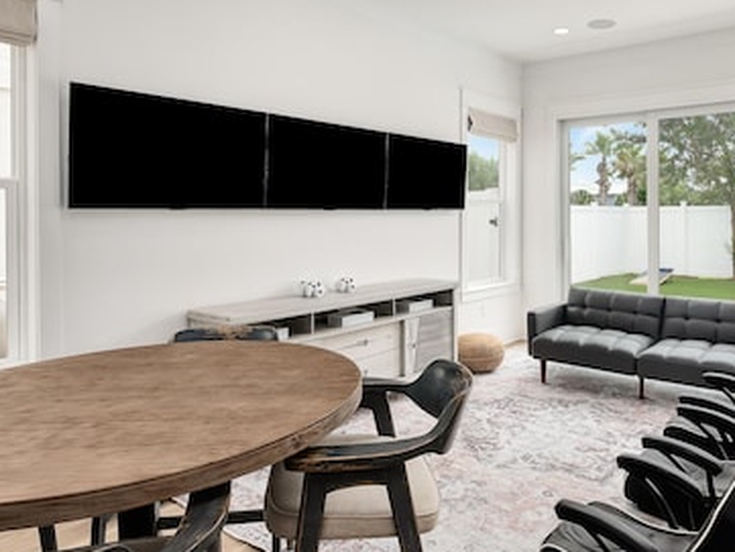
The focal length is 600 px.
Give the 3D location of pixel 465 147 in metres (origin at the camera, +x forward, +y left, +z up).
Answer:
(5.29, -0.90, 1.16)

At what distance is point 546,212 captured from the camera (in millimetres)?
5977

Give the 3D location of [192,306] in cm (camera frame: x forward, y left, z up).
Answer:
(371, 96, -16)

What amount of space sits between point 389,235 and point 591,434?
2.17 m

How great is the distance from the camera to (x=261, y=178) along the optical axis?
3879 millimetres

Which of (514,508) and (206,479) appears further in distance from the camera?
(514,508)

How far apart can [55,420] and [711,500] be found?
2.02 metres

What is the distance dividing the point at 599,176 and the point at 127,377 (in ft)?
16.4

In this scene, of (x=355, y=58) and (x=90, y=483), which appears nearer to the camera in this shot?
(x=90, y=483)

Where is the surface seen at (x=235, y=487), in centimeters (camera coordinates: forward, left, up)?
(317, 60, -101)

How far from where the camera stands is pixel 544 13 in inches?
177

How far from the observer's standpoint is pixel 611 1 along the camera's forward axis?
164 inches

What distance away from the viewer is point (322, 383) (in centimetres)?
168

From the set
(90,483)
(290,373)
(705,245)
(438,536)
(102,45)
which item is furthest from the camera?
(705,245)

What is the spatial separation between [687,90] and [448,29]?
2.17 metres

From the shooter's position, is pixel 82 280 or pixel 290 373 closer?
pixel 290 373

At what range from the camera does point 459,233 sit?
5.44 meters

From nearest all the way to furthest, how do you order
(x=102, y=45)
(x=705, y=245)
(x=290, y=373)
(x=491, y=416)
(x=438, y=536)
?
(x=290, y=373)
(x=438, y=536)
(x=102, y=45)
(x=491, y=416)
(x=705, y=245)

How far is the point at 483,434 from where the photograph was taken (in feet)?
11.9

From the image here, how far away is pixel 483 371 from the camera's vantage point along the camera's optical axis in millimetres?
5063

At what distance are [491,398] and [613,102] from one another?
10.00 feet

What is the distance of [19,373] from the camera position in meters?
1.97

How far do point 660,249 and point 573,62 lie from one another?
205 centimetres
